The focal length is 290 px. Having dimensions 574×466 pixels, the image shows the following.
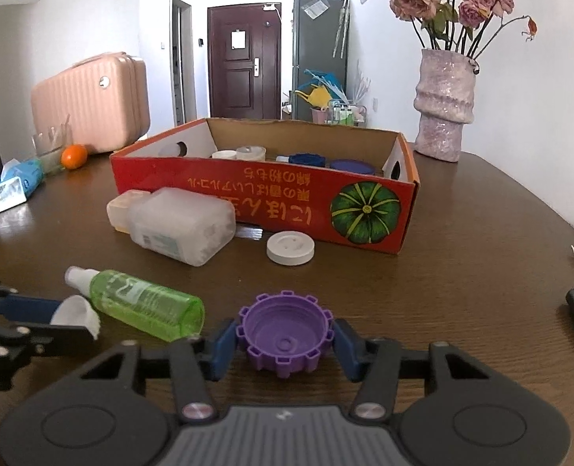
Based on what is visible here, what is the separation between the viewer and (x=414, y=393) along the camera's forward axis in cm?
13.7

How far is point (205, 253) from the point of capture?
0.770 ft

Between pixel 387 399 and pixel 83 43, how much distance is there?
3451 millimetres

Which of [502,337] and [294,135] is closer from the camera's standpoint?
[502,337]

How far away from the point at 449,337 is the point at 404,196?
11.5cm

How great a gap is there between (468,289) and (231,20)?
16.742 ft

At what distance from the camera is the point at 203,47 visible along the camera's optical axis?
3934 millimetres

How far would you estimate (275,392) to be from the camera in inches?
5.65

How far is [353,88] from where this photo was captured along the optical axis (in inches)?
96.17

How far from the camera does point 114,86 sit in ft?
1.64

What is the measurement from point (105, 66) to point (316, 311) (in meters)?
0.66

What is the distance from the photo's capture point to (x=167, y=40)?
2717mm

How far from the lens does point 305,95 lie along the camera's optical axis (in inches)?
104.45

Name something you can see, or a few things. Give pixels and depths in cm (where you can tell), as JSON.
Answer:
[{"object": "pink suitcase", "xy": [91, 101], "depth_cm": 50.5}, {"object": "tissue pack", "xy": [14, 184]}, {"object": "white round lid", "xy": [290, 248], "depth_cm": 24.5}, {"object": "red cardboard box", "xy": [268, 196], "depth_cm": 26.1}, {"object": "frosted plastic container", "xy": [184, 226], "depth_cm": 22.3}, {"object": "purple toothed cap", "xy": [284, 334], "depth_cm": 14.6}]

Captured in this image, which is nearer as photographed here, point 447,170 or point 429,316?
point 429,316

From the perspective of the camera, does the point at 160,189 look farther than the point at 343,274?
Yes

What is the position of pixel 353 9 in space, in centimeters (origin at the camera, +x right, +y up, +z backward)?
(63.2, 217.0, -216.0)

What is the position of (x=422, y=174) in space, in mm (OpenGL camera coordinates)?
(232, 103, -460)
